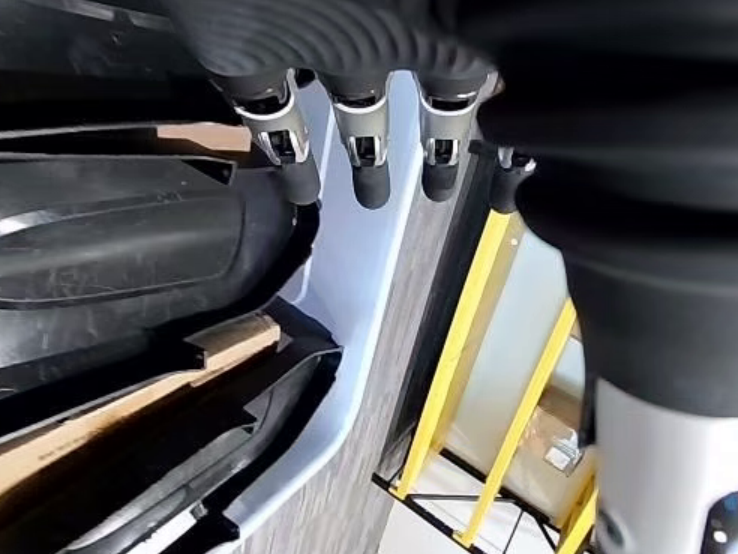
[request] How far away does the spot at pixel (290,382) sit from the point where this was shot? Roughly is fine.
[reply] approximately 40 centimeters
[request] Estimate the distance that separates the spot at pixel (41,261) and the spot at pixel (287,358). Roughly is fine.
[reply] approximately 19 centimeters
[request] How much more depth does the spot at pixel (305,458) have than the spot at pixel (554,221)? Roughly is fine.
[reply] approximately 36 centimeters
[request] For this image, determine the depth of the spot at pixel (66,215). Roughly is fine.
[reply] approximately 27 centimeters
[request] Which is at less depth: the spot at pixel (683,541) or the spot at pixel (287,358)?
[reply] the spot at pixel (683,541)
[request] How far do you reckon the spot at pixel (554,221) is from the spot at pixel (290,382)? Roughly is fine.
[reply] approximately 37 centimeters
